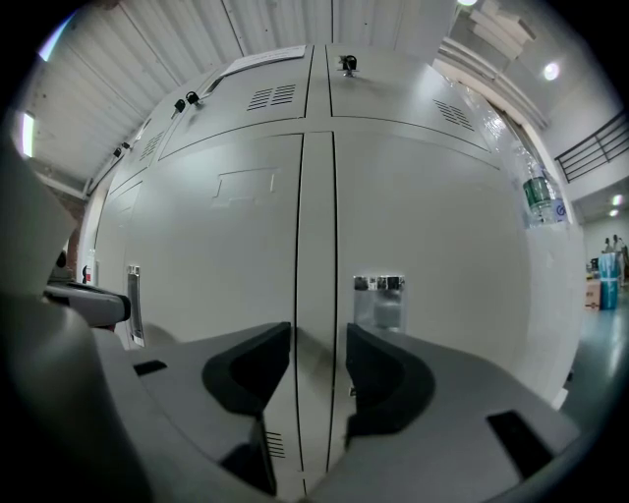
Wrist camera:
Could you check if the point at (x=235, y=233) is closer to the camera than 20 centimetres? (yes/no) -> Yes
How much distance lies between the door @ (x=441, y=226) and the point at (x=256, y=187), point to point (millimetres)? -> 175 millimetres
